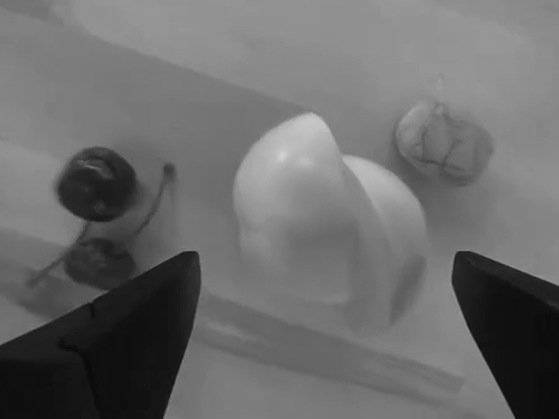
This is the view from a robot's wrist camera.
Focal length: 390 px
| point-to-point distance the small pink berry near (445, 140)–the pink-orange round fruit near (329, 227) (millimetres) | 43 |
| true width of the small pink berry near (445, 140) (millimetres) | 29 |
